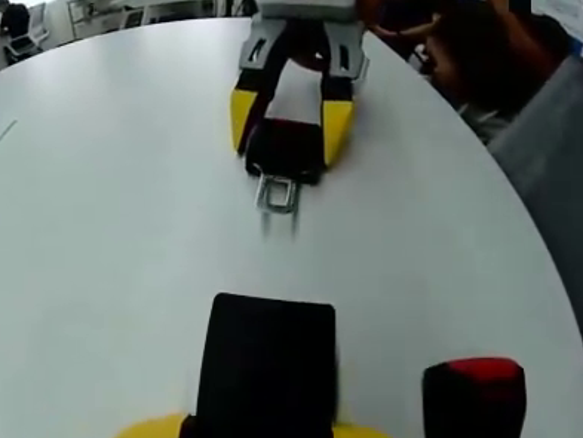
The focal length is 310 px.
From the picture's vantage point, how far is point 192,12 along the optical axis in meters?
2.09

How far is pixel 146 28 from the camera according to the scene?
1.808 feet

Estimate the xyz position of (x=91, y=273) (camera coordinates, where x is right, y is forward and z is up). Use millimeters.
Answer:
(-112, 148, -27)

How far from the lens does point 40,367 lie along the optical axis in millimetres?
107

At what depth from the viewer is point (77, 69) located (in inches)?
15.23

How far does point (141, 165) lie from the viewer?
21.4 centimetres

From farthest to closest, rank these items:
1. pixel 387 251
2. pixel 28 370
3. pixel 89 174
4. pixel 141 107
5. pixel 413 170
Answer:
1. pixel 141 107
2. pixel 413 170
3. pixel 89 174
4. pixel 387 251
5. pixel 28 370

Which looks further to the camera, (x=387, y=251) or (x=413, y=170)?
(x=413, y=170)

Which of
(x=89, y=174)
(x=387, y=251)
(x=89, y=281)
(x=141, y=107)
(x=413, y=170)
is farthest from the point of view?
(x=141, y=107)

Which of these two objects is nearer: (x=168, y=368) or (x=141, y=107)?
(x=168, y=368)

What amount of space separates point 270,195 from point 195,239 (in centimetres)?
5.7

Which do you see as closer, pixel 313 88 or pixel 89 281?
pixel 89 281

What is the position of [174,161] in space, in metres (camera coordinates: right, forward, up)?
(-0.085, 0.219, 0.045)

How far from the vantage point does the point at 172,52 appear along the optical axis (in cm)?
40.4

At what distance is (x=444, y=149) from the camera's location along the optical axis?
0.915 ft

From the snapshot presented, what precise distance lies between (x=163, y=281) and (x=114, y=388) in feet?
0.20

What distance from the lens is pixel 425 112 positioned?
33.1 centimetres

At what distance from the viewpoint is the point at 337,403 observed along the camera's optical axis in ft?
0.40

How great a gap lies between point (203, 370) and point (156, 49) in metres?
0.50

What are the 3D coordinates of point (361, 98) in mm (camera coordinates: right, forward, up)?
(78, 324, 134)

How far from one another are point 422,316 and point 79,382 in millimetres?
180

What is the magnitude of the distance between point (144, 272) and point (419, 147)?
248 mm

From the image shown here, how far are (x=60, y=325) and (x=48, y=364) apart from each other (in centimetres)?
2.3
